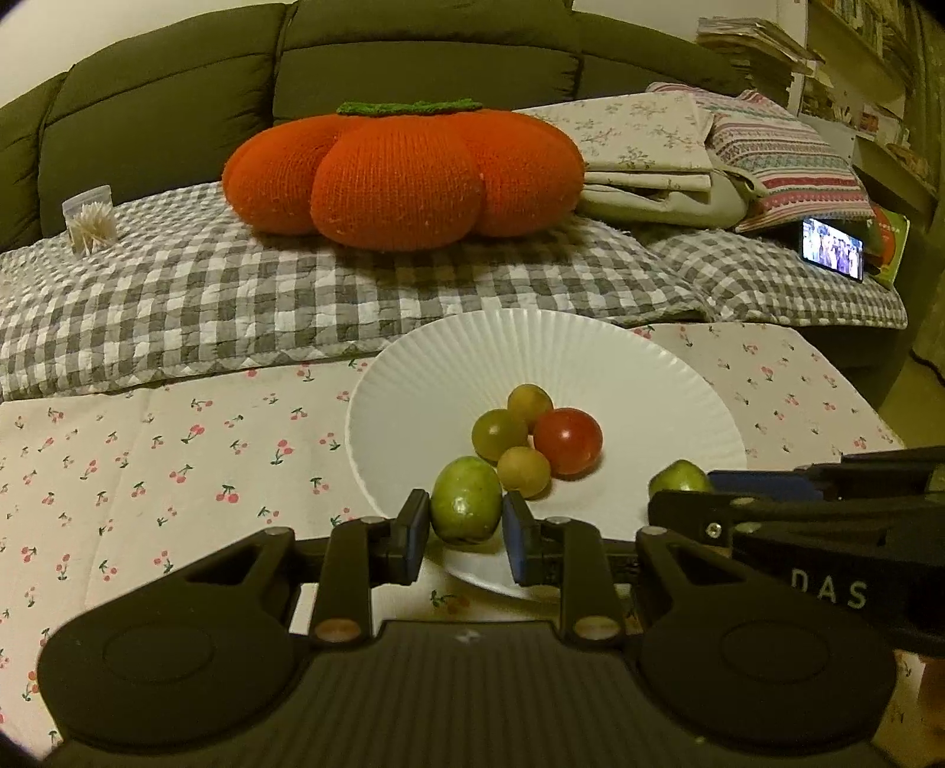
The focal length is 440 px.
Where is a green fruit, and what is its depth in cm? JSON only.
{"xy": [467, 491], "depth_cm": 14.8}
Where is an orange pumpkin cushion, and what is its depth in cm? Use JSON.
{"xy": [398, 179], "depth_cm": 27.8}
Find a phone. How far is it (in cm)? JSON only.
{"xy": [831, 249], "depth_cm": 47.2}
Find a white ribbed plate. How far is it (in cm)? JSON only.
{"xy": [414, 409], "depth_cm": 23.9}
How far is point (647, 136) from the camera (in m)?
0.489
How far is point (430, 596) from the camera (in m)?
0.178
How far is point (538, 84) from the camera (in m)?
0.666
